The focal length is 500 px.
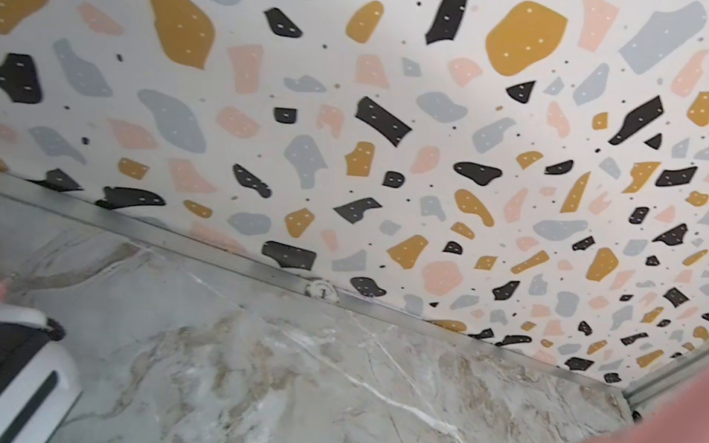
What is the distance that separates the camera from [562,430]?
2.118 ft

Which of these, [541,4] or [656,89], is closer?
[541,4]

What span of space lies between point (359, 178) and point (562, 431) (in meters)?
0.445

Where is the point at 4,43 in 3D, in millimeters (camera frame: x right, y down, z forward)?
(-229, -112, 425)

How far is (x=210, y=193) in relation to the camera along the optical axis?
20.43 inches

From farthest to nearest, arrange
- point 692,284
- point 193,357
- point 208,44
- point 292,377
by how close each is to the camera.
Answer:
point 692,284, point 292,377, point 193,357, point 208,44

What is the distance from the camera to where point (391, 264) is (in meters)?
0.592

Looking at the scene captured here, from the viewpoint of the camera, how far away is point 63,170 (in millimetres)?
503

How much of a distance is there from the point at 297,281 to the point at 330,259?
0.042 metres

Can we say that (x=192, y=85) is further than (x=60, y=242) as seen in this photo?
No

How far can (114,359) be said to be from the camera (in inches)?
17.11

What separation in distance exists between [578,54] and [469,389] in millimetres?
388

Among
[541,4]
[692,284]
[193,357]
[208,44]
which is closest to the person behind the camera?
[541,4]

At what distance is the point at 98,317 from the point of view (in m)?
0.450

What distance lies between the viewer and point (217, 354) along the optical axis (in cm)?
47.4

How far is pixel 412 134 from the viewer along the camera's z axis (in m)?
0.465

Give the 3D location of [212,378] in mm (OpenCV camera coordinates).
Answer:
(-113, 126, 461)

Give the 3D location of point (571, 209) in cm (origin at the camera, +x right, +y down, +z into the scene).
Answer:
(24.2, -1.3, 52.2)

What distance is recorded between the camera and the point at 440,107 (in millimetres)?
443

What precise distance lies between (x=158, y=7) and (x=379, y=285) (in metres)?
0.344

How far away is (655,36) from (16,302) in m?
0.527

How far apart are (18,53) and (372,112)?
0.805ft

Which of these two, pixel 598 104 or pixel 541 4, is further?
pixel 598 104
